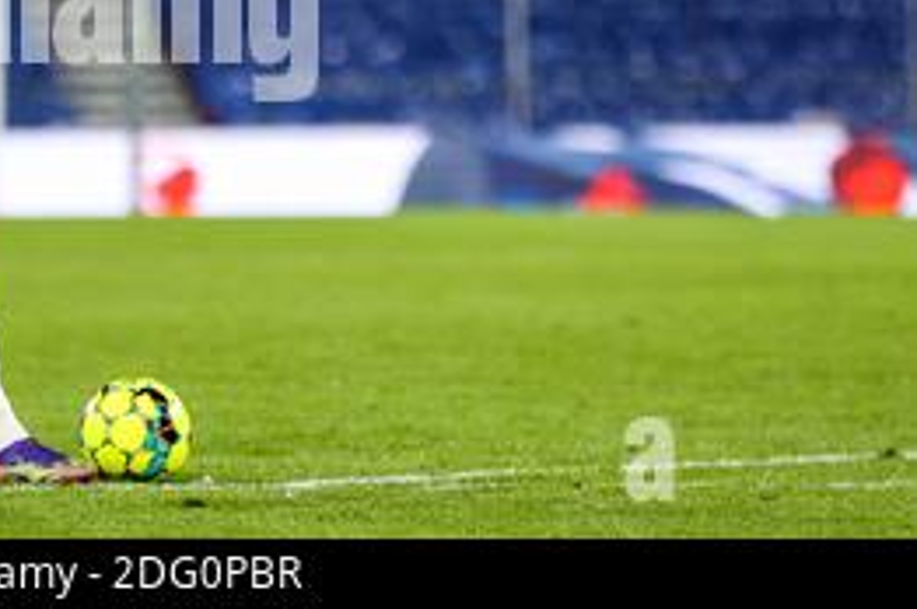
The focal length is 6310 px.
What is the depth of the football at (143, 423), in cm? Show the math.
Edge pixels: (80, 429), (193, 429)
Actual size ≈ 30.8 cm
Size in pixels = 193 - 80 = 113 px
Depth = focal length × actual size / size in pixels = 6310 × 30.8 / 113 = 1719.9 cm
